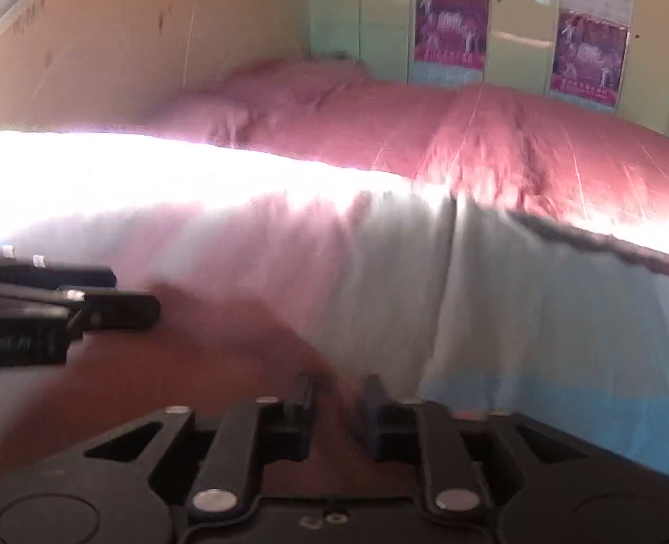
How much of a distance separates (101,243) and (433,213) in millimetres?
244

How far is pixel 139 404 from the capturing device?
0.475ft

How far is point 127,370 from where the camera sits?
158 millimetres

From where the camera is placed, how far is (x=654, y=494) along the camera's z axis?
0.05 metres

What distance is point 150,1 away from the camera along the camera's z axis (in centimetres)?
102.3

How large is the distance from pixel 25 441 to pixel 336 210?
23.8cm

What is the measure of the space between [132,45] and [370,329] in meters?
1.30

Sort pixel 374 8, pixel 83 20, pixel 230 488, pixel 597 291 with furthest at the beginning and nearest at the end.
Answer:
pixel 374 8 > pixel 83 20 > pixel 597 291 > pixel 230 488

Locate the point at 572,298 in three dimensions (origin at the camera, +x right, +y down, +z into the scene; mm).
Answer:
(142, 15, 215)

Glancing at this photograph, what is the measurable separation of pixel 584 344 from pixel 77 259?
1.088 feet

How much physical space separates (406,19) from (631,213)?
5.889 feet

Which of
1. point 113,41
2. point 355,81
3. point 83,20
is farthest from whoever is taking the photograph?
point 355,81

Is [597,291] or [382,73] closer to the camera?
[597,291]

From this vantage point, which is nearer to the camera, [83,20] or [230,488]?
[230,488]

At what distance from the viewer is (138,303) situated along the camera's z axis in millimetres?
166

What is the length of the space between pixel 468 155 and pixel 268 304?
0.83m

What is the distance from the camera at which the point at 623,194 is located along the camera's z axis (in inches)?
31.10

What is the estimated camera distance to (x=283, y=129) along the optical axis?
1.14m

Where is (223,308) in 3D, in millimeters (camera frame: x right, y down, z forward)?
(-53, 17, 188)

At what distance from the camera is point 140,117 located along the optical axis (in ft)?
3.87

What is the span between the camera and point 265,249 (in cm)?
25.6

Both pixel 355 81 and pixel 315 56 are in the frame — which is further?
pixel 315 56

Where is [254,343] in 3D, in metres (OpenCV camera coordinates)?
(-0.034, 0.030, 0.170)
